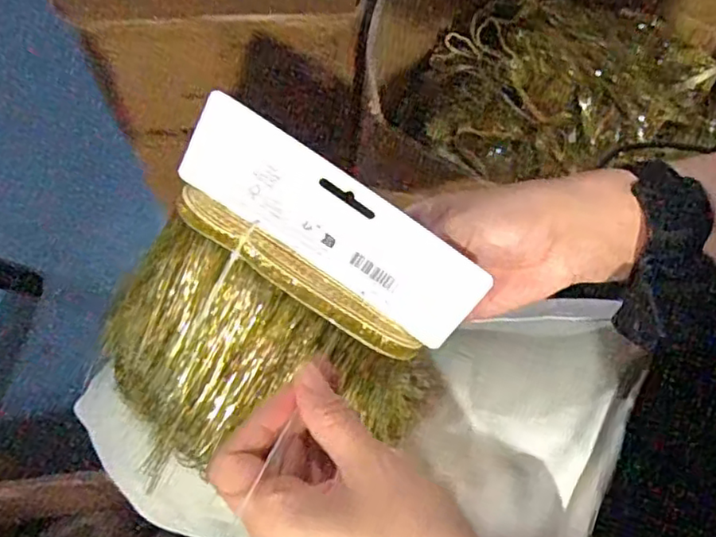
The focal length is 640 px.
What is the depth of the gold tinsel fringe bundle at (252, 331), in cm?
37.2
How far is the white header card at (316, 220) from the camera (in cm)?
32.2
